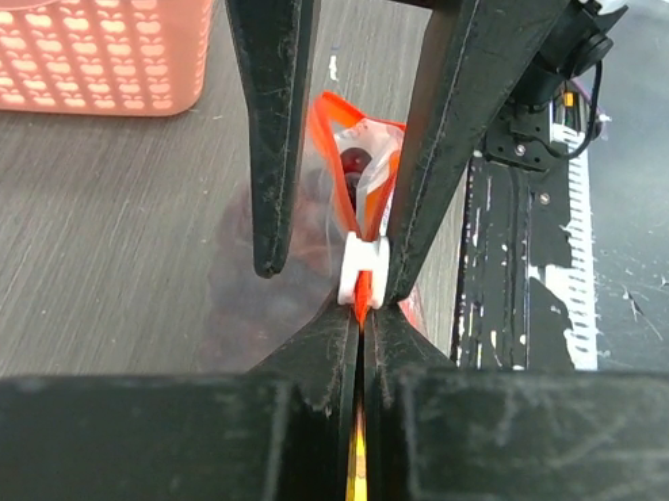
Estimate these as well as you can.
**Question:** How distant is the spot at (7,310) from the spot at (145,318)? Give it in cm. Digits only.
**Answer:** 9.2

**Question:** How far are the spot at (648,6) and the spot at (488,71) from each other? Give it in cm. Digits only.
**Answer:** 77.7

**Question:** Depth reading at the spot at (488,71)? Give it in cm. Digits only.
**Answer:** 8.9

